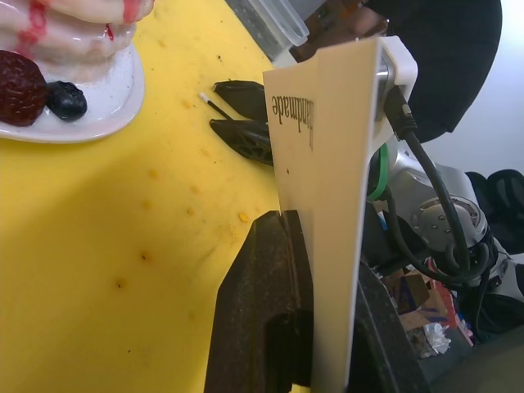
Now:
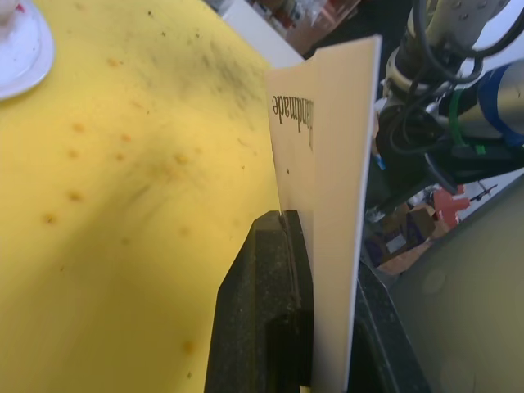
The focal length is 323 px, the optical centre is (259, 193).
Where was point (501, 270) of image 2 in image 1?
out of view
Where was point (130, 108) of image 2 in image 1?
[199, 155]
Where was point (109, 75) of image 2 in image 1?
[183, 117]
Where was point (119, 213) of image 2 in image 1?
[186, 276]
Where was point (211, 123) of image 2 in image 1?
[267, 177]
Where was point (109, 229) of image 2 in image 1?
[176, 296]
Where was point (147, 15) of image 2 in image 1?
[217, 60]
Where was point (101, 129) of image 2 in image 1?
[173, 176]
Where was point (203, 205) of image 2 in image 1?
hidden
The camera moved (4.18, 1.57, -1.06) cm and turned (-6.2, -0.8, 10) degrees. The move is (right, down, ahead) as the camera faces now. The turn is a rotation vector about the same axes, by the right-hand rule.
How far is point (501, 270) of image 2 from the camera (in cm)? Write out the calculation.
In image 1: out of view, so can't triangulate
Depth by eye ≈ 17.4 cm
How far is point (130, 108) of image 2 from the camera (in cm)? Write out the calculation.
In image 1: (199, 155)
Lens distortion: small
With the camera's turn undone = (199, 155) rotated by (6.2, 0.8, -10) degrees = (194, 130)
Disparity in x = 194 − 130 = 64 px
Pixels from centre = 194 − 259 = -65 px
Depth = (focal length × move right − pixels from centre × move ahead) ÷ disparity = (323 × 4.18 − (-65) × (-1.06)) ÷ 64 = (1350.14 − 68.9) ÷ 64 = 1281.24 ÷ 64 = 20.0 cm
